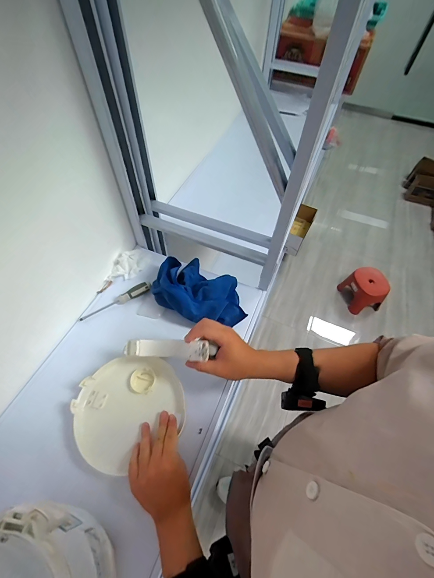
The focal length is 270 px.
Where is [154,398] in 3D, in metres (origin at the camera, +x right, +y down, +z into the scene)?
(-0.125, 0.217, 0.535)

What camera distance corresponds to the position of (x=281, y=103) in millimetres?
1518

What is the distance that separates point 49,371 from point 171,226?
0.448 metres

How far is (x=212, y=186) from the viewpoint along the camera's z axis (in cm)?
65.2

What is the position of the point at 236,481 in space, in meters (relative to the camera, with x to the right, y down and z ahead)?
(0.039, 0.390, 0.546)

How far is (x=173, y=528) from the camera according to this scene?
1.280ft

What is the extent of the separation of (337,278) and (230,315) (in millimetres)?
1693

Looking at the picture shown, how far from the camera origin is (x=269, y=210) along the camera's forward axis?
0.629m

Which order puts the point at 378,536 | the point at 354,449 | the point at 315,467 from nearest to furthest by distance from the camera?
the point at 378,536, the point at 354,449, the point at 315,467

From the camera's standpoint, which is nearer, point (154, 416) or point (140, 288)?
point (154, 416)

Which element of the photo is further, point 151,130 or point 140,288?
point 140,288

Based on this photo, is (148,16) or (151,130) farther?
(151,130)

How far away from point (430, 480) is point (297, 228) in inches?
78.64

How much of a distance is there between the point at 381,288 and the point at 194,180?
4.865ft

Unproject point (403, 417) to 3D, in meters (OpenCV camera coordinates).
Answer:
(0.165, 0.114, 0.240)

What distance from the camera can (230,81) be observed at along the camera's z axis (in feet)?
1.283

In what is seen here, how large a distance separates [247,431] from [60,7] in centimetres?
171.4

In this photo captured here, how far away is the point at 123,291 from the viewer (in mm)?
707

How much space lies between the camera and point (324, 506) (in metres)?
0.241

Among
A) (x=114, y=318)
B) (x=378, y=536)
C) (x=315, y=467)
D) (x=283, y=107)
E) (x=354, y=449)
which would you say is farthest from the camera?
(x=283, y=107)

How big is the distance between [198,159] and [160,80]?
158mm

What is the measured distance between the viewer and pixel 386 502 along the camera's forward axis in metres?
0.198

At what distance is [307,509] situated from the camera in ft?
0.840
